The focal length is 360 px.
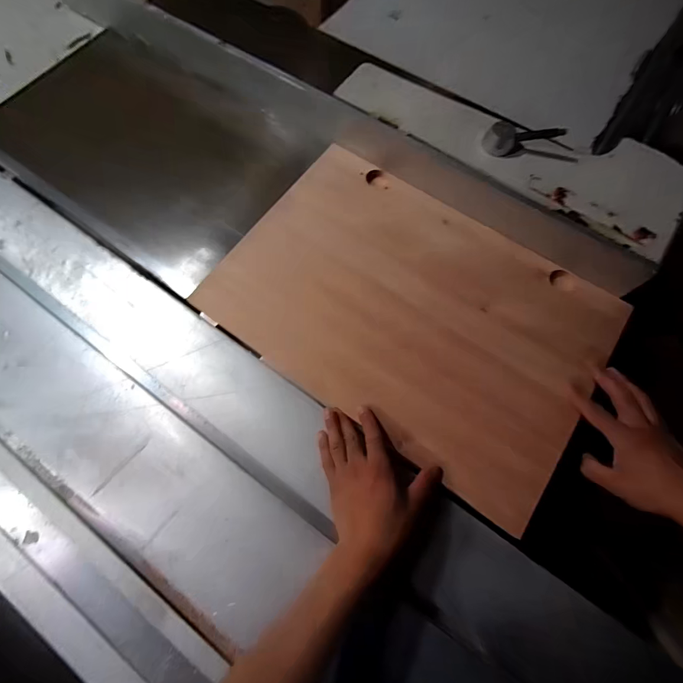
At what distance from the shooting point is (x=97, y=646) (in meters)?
0.389

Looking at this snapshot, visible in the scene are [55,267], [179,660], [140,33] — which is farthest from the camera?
[140,33]

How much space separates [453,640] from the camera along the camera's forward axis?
410 millimetres

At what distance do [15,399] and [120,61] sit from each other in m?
0.680

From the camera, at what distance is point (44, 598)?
0.404 m

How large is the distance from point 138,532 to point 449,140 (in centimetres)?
71.1

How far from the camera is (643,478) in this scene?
0.385 m

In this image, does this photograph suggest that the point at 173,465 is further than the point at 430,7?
No

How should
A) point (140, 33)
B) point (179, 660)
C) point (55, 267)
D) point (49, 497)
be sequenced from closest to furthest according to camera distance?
point (179, 660)
point (49, 497)
point (55, 267)
point (140, 33)

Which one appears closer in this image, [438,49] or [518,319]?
[518,319]

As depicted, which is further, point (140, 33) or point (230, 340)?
point (140, 33)

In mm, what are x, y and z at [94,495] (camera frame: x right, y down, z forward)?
(-300, 187, 438)

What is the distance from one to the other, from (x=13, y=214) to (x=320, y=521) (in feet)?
2.244

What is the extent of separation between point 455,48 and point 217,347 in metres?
0.799

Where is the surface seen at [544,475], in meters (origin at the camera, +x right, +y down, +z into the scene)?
(0.248, 0.164, 0.441)

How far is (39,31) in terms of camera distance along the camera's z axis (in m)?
0.727

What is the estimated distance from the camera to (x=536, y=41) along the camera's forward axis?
76.5cm

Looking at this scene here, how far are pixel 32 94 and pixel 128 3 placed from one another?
255mm

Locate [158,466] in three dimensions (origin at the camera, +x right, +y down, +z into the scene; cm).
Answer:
(-22.9, 15.7, 45.3)

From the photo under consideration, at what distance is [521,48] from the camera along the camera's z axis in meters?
0.765

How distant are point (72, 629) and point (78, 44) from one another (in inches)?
40.16

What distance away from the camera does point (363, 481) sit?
0.398 metres

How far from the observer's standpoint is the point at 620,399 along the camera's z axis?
0.426 metres
